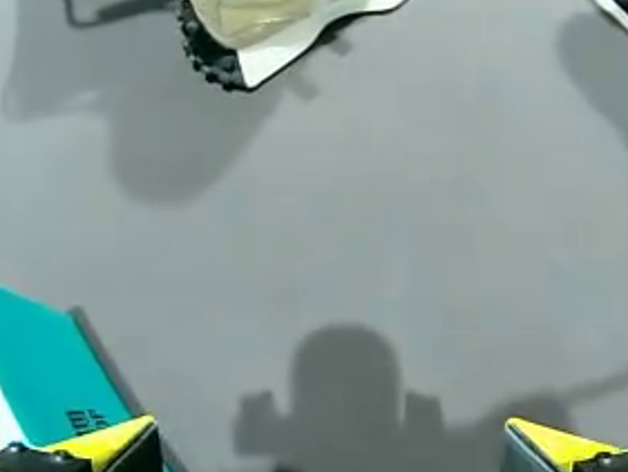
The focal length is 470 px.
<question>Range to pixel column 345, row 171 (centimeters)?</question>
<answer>34.8 centimeters</answer>
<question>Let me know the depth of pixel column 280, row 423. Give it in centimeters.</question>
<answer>29.0 centimeters</answer>
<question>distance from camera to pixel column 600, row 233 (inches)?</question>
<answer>13.2 inches</answer>
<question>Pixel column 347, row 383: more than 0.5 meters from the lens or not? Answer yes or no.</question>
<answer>no</answer>
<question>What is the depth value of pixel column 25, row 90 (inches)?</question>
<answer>14.7 inches</answer>
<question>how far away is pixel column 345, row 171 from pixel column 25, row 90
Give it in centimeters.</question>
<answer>31.3 centimeters</answer>
